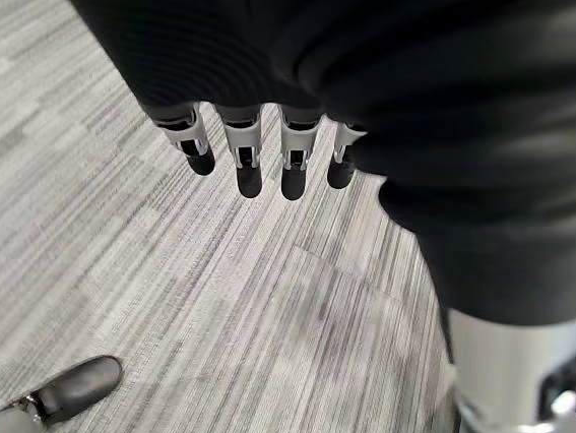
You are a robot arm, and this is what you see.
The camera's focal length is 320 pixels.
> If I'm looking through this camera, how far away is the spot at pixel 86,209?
The camera is separated from the spot at pixel 86,209 by 53.2 centimetres.
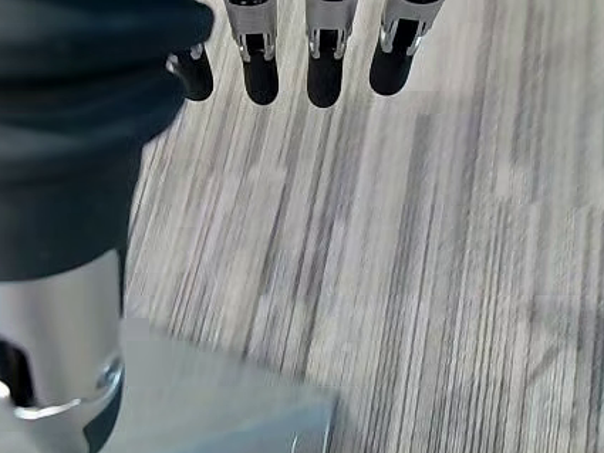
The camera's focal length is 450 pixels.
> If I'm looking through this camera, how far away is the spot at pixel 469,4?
The camera is separated from the spot at pixel 469,4 by 60.6 centimetres.
